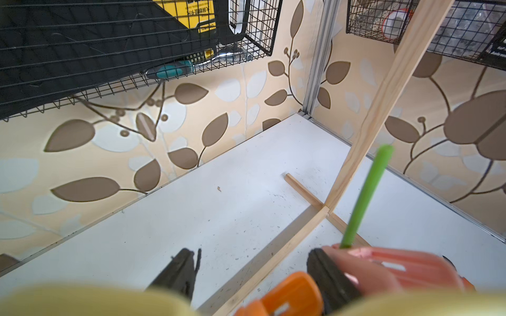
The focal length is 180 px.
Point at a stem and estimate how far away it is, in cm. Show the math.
Position in the image: (431, 78)
Endpoints: (431, 76), (450, 111)
Size in the image = √((450 - 431)² + (111 - 76)²) = 40 px
Real size ≈ 9.6 cm
Distance from the camera = focal length × real size / size in the image = 180 × 9.6 / 40 = 43.2 cm
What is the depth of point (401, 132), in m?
0.55
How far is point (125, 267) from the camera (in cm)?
37.8
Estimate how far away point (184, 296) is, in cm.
8.3
